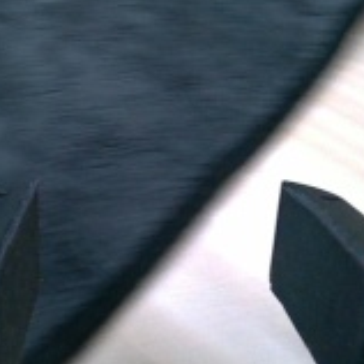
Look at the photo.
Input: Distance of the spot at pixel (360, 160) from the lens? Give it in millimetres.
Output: The camera is 188 millimetres from the spot at pixel (360, 160).
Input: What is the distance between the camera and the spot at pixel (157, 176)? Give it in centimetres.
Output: Looks like 17.3 centimetres.
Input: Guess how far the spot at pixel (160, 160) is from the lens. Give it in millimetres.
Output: Estimated at 176 millimetres.
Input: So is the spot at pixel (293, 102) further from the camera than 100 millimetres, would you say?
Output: Yes.
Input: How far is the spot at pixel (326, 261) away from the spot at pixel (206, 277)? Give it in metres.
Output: Approximately 0.072 metres.
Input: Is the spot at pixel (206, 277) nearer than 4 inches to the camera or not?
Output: No.
